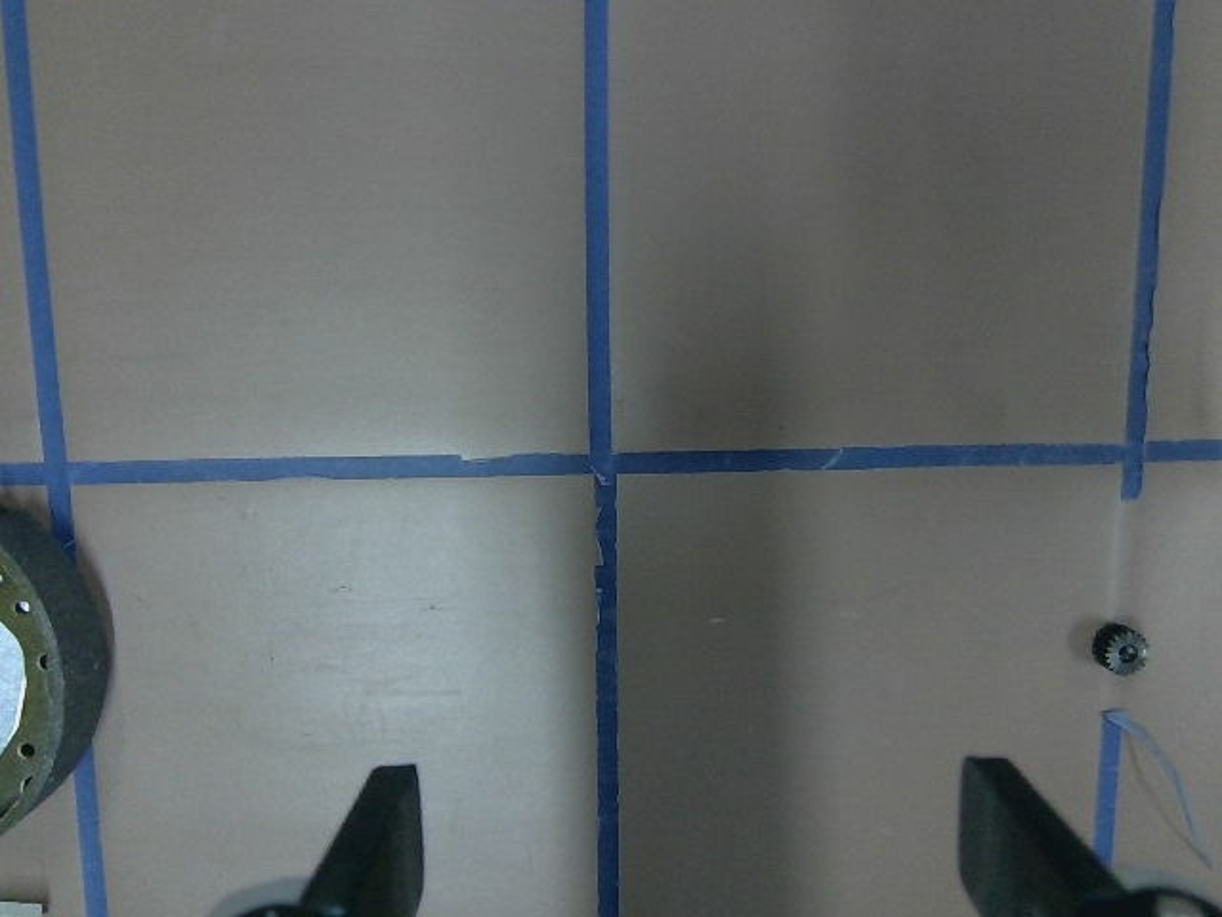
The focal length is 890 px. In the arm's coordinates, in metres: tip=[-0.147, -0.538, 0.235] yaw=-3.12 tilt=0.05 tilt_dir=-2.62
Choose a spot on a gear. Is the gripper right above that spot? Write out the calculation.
Gear: at (1121, 650)
Spot straight below the gripper: (624, 540)
Gap right in the image ≈ 0.231 m
Gap up in the image ≈ -0.058 m
Image right, in the arm's axes = (cos(yaw), sin(yaw)) = (cos(-3.12), sin(-3.12)) = (-1.000, -0.022)
Image up, in the arm's axes = (-sin(yaw), cos(yaw)) = (0.022, -1.000)
Move = gap right × image right + gap up × image up = 0.231 × (-1.000, -0.022) + (-0.058) × (0.022, -1.000) = (-0.232, 0.053) m
New position = tip + move = (-0.147, -0.538) + (-0.232, 0.053) = (-0.379, -0.485) m
Length of the move = √((-0.232)² + 0.053²) = 0.238 m
Lined up (within 0.02 m)? 0.238 ≥ 0.02, so no
